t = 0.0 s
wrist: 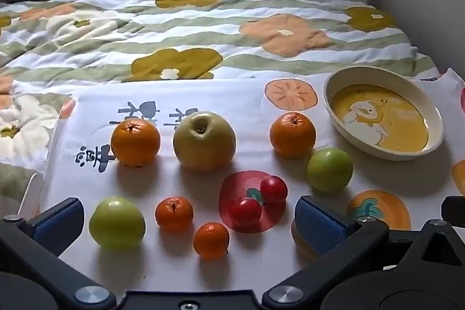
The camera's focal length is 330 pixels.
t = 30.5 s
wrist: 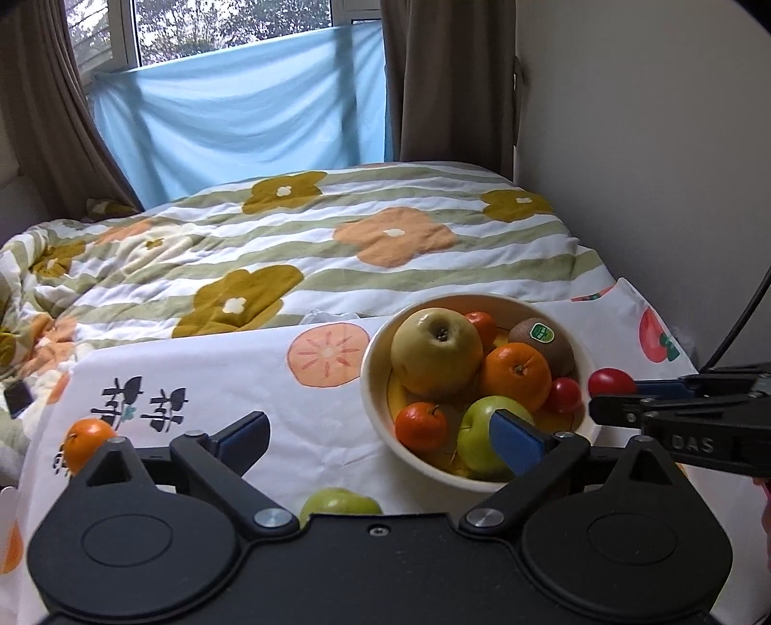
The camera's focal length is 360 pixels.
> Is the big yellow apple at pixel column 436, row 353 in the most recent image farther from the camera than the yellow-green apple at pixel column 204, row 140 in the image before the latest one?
No.
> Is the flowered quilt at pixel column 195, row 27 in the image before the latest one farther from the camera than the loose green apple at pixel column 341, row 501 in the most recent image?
Yes.
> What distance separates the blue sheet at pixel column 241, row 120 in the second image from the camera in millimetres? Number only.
1258
